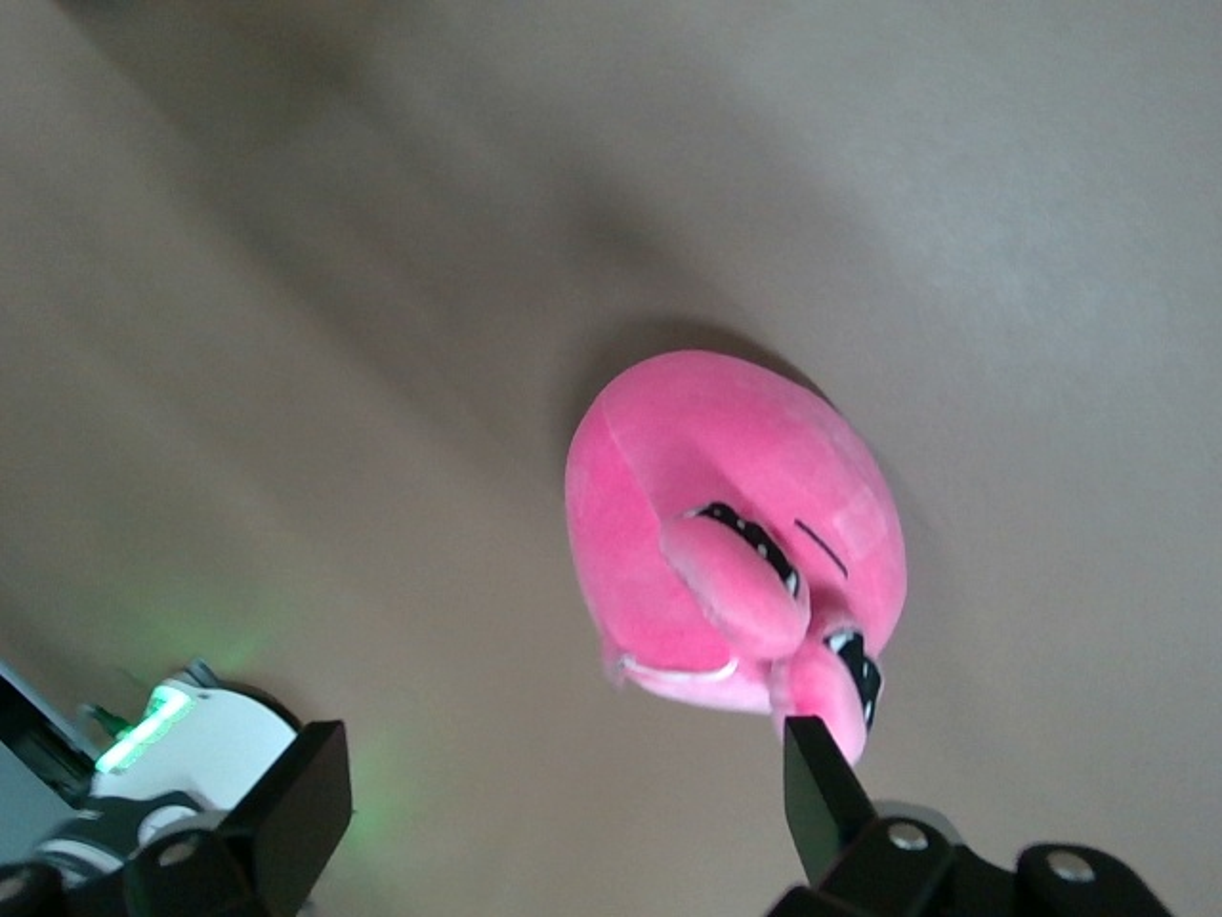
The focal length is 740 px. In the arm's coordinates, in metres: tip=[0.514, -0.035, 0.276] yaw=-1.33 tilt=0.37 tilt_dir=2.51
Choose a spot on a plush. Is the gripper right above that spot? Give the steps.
Plush: pixel (736, 535)
Going straight down, the gripper lands at: (667, 527)
Gap right in the picture ≈ 0.024 m
Gap up in the picture ≈ -0.001 m
Picture right, in the arm's axes = (cos(yaw), sin(yaw)) = (cos(-1.33), sin(-1.33)) = (0.238, -0.971)
Picture up, in the arm's axes = (-sin(yaw), cos(yaw)) = (0.971, 0.238)
Move = gap right × picture right + gap up × picture up = 0.024 × (0.238, -0.971) + (-0.001) × (0.971, 0.238) = (0.005, -0.024) m
Target = tip + move = (0.514, -0.035) + (0.005, -0.024) = (0.519, -0.059) m
Distance to move = √(0.005² + (-0.024)²) = 0.025 m
Lined up (within 0.02 m)? 0.025 ≥ 0.02, so no
